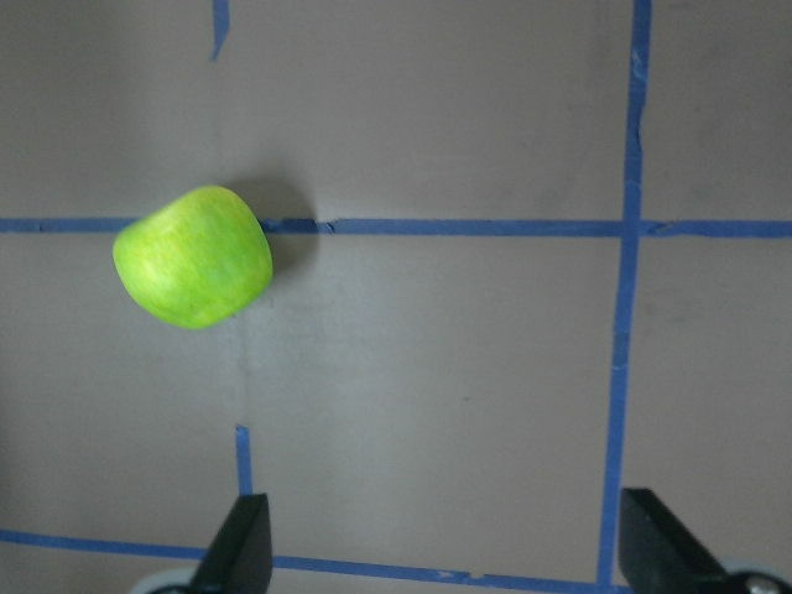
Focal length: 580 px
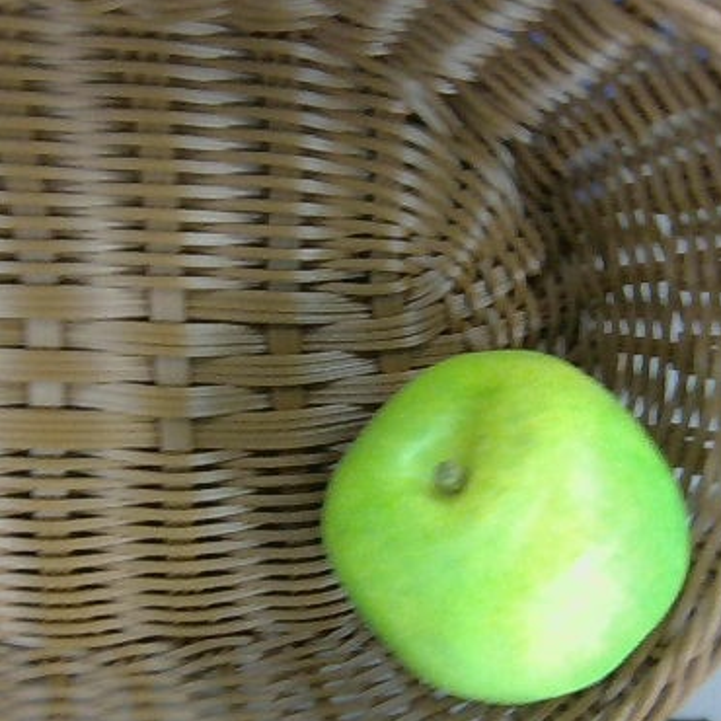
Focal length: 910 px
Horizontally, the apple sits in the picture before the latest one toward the left.
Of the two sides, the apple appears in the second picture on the right.
